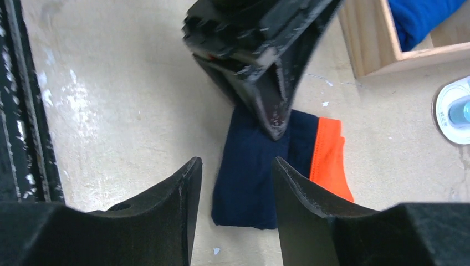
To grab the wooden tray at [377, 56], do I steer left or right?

right

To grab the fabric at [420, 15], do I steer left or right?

right

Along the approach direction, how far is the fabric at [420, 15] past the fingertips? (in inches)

5.0 in

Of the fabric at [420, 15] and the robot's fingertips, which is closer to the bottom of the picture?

the robot's fingertips

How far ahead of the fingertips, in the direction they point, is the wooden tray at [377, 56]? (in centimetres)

10.6 cm

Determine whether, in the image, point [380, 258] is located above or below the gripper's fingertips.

below

